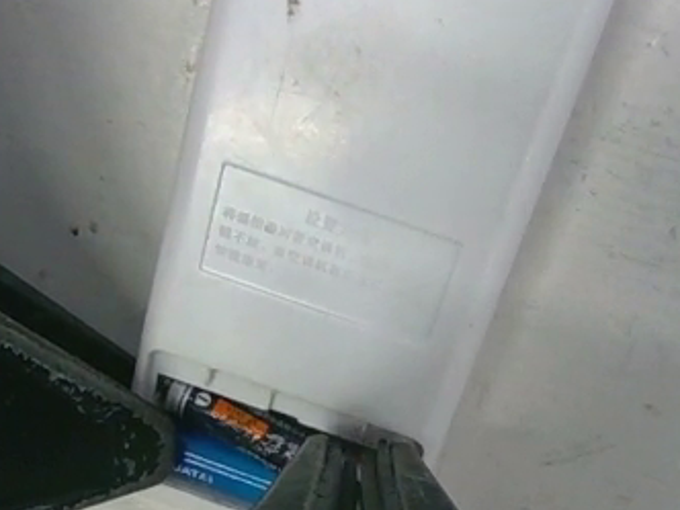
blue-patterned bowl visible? No.
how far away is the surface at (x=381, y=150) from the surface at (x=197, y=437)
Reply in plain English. About 62 mm, straight-line.
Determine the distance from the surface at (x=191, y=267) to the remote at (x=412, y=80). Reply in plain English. Best guess: 46 mm.
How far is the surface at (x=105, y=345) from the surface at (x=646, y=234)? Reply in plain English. About 95 mm.
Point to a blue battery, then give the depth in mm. (x=224, y=455), 156 mm
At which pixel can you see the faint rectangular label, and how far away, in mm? (x=330, y=248), 137 mm
